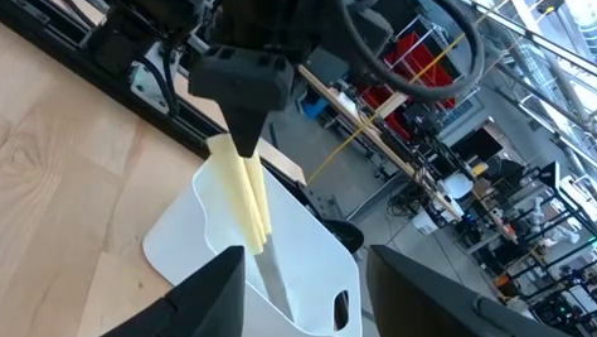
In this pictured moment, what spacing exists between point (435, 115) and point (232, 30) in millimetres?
4120

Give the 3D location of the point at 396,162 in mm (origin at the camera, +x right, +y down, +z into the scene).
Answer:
(586, -35, 2536)

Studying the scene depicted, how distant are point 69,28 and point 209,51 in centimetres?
29.8

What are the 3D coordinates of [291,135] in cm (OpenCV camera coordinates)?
(-6.8, -27.6, 350.5)

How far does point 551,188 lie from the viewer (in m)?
4.65

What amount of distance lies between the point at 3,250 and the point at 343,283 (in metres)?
0.30

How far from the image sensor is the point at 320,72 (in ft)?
6.84

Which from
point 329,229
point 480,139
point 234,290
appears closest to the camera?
point 234,290

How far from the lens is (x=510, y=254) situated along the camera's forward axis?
4.84m

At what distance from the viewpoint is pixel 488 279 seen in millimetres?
4911

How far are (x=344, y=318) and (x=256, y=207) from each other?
5.35 inches

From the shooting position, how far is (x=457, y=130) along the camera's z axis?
16.608 ft

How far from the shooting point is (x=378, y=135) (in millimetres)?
2462

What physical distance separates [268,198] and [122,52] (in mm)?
218

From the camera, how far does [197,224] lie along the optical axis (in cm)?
29.7

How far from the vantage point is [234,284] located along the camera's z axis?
0.09 m

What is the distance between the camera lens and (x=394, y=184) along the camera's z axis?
9.707 feet

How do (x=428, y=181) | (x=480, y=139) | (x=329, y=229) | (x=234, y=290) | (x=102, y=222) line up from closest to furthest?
(x=234, y=290) < (x=102, y=222) < (x=329, y=229) < (x=428, y=181) < (x=480, y=139)

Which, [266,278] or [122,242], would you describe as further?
[266,278]

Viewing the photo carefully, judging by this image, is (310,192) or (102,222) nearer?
(102,222)

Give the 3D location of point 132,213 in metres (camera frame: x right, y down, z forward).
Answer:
(-0.147, 0.040, 0.347)

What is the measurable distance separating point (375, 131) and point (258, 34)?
2.25m

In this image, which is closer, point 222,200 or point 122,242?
point 122,242
